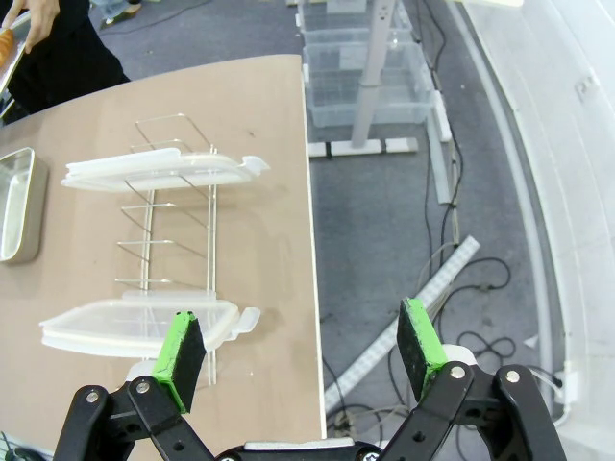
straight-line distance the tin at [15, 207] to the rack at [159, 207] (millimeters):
304
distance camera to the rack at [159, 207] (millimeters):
453
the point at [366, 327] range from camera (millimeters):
1298
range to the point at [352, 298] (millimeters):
1331
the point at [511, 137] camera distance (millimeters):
1429
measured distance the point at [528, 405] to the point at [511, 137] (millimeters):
1704
